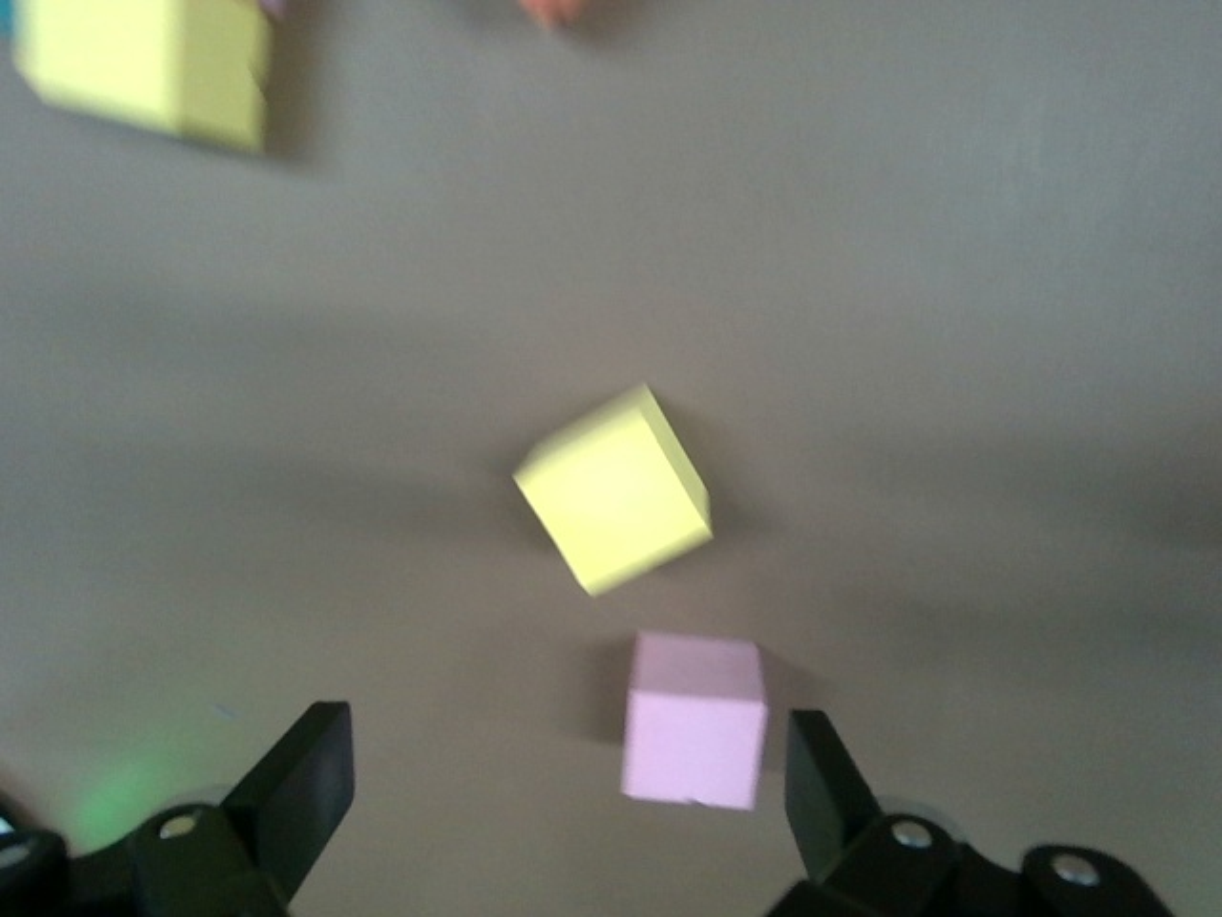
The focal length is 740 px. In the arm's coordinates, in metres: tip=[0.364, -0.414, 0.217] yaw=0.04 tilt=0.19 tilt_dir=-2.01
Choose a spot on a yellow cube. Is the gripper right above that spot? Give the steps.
Yellow cube: at (613, 486)
Where the gripper would land: (626, 513)
Error right in the image ~ -0.005 m
Error up in the image ~ 0.013 m
Image right, in the arm's axes = (cos(yaw), sin(yaw)) = (cos(0.04), sin(0.04)) = (0.999, 0.040)
Image up, in the arm's axes = (-sin(yaw), cos(yaw)) = (-0.040, 0.999)
Move = error right * image right + error up * image up = -0.005 * (0.999, 0.040) + 0.013 * (-0.040, 0.999) = (-0.006, 0.013) m
Goal = tip + move = (0.364, -0.414) + (-0.006, 0.013) = (0.358, -0.401) m
Length of the move = sqrt((-0.006)**2 + 0.013**2) = 0.014 m
Lined up (within 0.02 m)? 0.014 < 0.02, so yes
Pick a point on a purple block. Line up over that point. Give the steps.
Purple block: at (697, 705)
Where the gripper would land: (626, 513)
Error right in the image ~ 0.032 m
Error up in the image ~ -0.094 m
Image right, in the arm's axes = (cos(yaw), sin(yaw)) = (cos(0.04), sin(0.04)) = (0.999, 0.040)
Image up, in the arm's axes = (-sin(yaw), cos(yaw)) = (-0.040, 0.999)
Move = error right * image right + error up * image up = 0.032 * (0.999, 0.040) + (-0.094) * (-0.040, 0.999) = (0.036, -0.093) m
Goal = tip + move = (0.364, -0.414) + (0.036, -0.093) = (0.400, -0.507) m
Length of the move = sqrt(0.036**2 + (-0.093)**2) = 0.100 m
Lined up already (within 0.02 m)? 0.100 >= 0.02, so no
